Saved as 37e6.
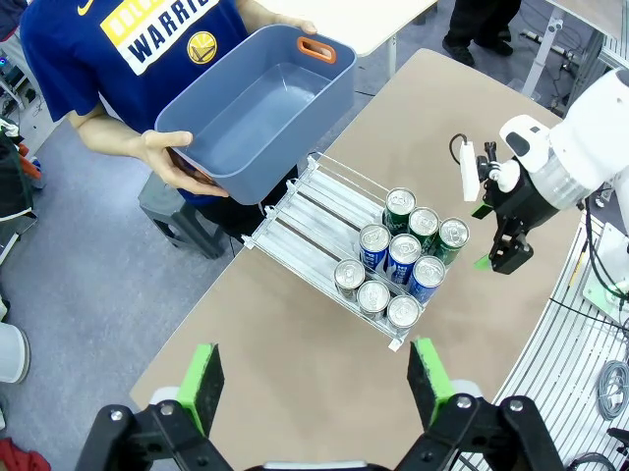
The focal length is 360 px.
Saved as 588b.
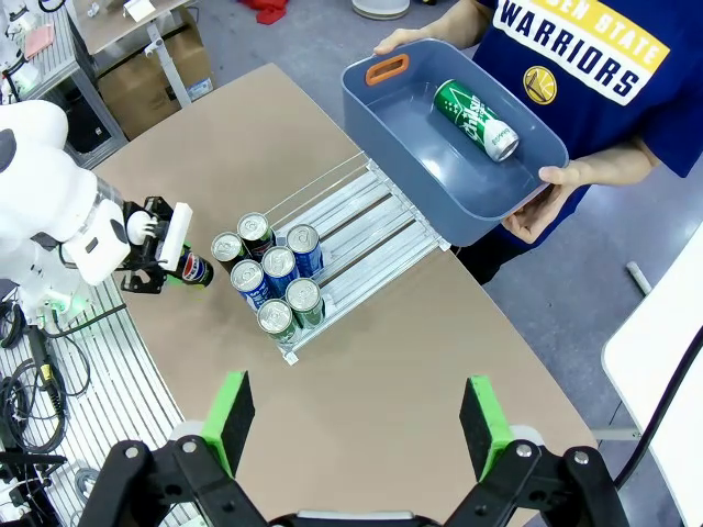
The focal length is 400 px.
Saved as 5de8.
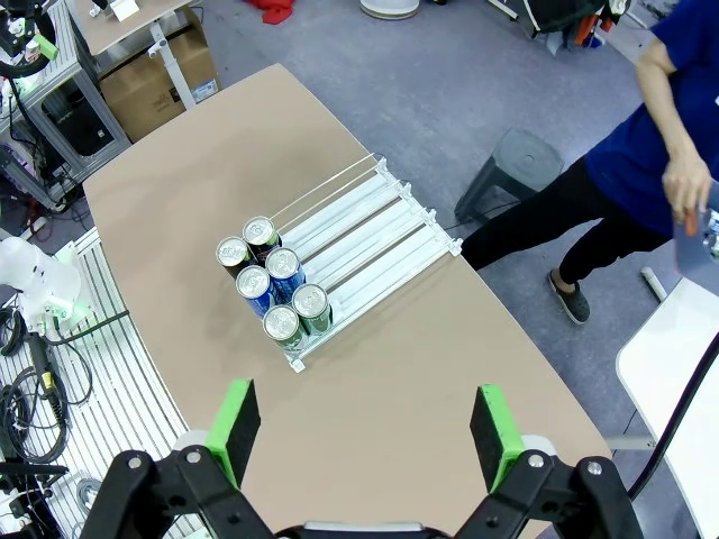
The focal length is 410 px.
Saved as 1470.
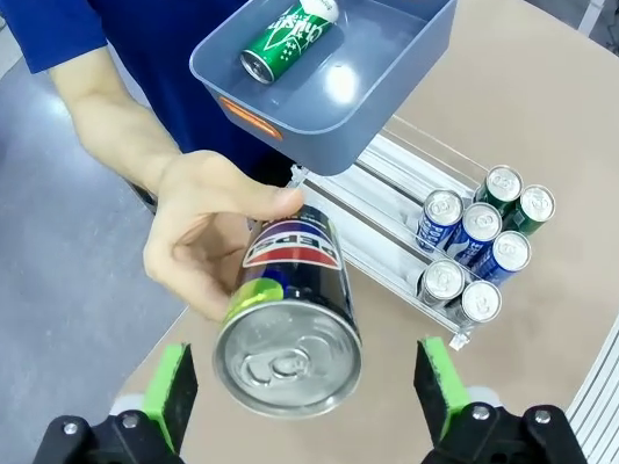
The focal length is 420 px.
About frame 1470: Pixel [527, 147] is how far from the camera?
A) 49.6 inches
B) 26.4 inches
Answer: B
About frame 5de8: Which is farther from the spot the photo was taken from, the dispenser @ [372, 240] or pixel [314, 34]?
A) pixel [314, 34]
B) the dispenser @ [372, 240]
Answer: A
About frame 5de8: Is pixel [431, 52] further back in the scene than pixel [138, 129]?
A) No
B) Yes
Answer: B
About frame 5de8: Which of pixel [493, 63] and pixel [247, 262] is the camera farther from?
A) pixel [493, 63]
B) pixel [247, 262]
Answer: A
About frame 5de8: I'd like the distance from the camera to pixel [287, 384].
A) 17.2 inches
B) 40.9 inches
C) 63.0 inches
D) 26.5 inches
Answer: D
